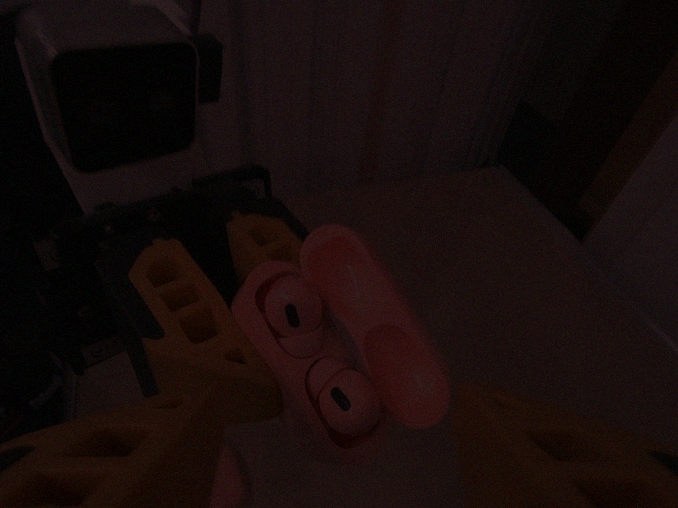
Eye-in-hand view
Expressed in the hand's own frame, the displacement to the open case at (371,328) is 8 mm to the right, 4 mm up and 22 mm forward.
